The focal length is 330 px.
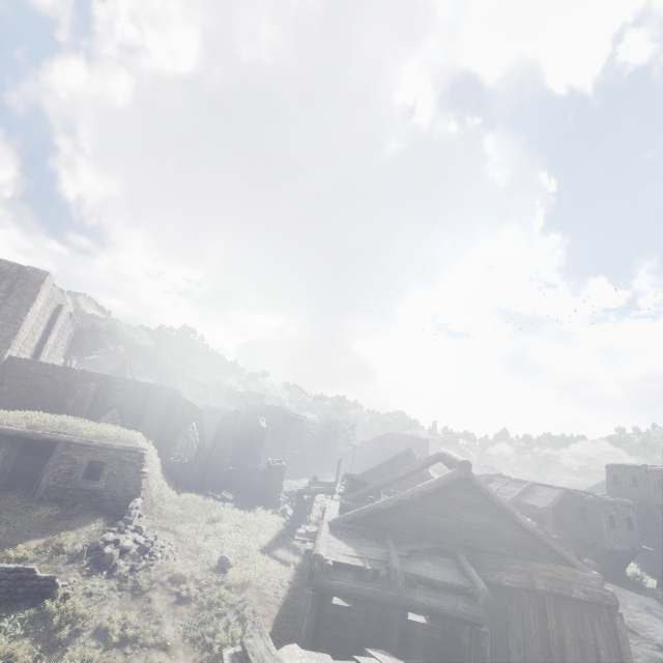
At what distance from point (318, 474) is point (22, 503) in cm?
4709

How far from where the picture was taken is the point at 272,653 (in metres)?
6.15

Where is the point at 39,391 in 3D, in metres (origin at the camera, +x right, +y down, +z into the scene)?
(-19.01, 3.88, 21.61)

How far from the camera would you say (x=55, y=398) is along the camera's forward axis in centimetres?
2183

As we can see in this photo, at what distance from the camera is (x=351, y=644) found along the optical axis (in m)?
10.1

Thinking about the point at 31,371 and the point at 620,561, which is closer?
the point at 31,371

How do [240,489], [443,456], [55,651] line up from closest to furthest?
1. [55,651]
2. [443,456]
3. [240,489]

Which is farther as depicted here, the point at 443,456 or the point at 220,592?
the point at 443,456

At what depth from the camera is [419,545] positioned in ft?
35.5

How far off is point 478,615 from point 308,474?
1848 inches

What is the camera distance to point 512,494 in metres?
27.3

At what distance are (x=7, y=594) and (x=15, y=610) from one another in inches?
21.1

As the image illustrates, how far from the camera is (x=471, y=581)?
30.3 feet

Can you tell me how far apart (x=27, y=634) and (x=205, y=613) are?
457cm

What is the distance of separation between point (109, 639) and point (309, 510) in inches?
737

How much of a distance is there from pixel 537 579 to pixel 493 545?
145cm

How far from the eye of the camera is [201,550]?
14500mm

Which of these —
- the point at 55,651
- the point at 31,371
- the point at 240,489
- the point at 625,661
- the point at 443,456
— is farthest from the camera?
the point at 240,489

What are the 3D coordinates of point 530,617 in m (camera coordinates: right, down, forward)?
(6.17, 8.86, 10.25)

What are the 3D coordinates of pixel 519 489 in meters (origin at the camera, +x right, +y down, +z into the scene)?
(15.45, 12.98, 27.23)

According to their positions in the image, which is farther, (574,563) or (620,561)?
(620,561)

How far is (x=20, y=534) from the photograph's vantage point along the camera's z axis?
1219cm

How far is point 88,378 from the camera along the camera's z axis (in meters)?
22.9
